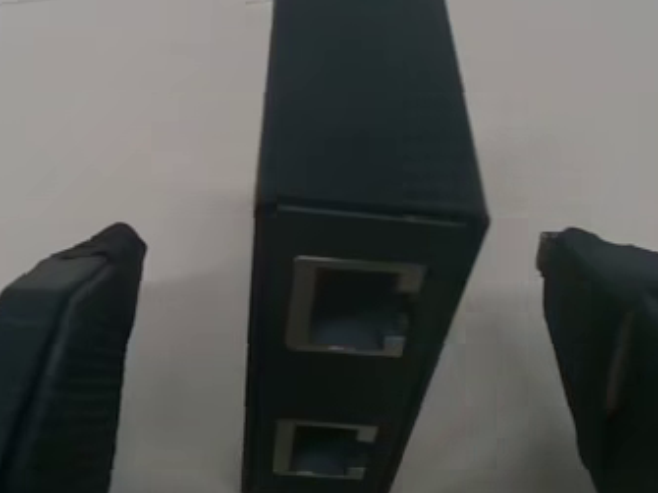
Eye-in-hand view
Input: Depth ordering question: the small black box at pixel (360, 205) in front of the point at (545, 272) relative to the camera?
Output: Yes.
